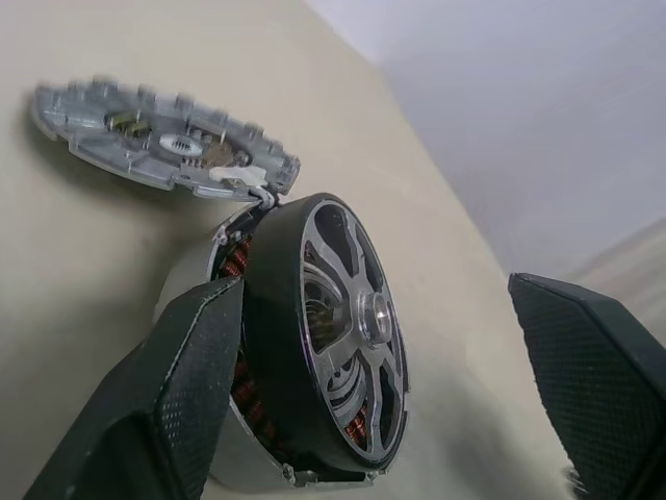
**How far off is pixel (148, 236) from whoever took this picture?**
5.7 inches

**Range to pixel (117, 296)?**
4.7 inches

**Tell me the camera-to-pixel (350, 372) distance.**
4.9 inches

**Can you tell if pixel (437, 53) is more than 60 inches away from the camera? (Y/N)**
N

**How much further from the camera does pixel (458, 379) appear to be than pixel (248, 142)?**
3.9 inches

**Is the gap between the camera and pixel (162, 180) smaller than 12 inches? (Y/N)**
Y

